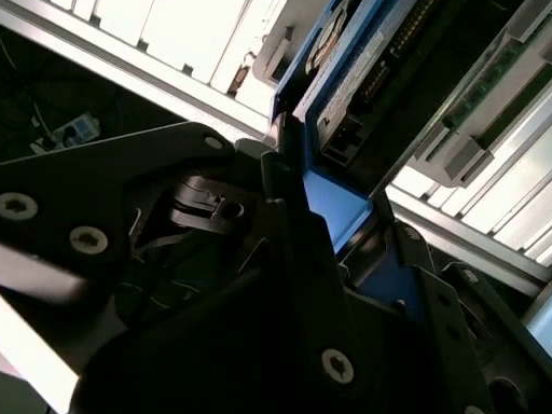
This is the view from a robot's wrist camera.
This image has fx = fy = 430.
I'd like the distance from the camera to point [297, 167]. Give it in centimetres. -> 12.4 centimetres
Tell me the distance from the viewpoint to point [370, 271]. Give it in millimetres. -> 125 millimetres
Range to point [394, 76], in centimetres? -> 11.9 centimetres
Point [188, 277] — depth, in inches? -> 61.6 inches
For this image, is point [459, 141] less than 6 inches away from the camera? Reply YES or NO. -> NO
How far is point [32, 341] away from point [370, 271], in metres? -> 0.088 metres
